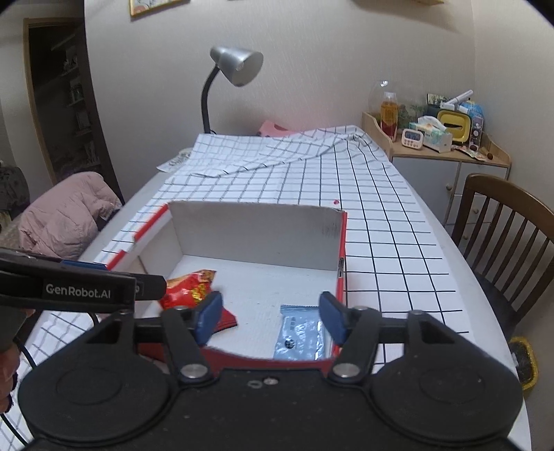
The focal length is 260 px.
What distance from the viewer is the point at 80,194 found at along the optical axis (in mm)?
871

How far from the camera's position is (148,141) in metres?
1.060

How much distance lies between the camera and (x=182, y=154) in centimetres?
90.5

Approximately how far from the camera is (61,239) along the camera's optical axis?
0.737 meters

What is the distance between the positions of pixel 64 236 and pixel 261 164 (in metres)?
0.788

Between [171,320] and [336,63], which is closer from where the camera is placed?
[171,320]

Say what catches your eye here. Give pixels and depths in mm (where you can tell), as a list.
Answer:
- silver desk lamp (232,76): 670 mm
- wooden chair (506,236)
- pink jacket (66,212): 793 mm
- side cabinet (447,163): 718 mm

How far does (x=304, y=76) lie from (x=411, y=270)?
0.867m

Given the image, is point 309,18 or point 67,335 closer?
point 67,335

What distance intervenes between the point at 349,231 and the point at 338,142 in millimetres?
454

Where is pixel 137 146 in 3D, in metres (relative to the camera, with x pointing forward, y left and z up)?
(1.074, 0.661, 0.437)

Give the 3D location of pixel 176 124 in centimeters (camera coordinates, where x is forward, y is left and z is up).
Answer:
(101.2, 43.3, 49.6)

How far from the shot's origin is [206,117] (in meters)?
0.857

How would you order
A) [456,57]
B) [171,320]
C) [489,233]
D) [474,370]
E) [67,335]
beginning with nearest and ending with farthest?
[474,370], [171,320], [67,335], [489,233], [456,57]

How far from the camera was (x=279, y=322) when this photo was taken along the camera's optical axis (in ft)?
1.040

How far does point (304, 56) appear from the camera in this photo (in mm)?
830

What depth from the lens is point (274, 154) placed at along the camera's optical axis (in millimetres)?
817

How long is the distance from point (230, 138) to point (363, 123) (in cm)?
53.3
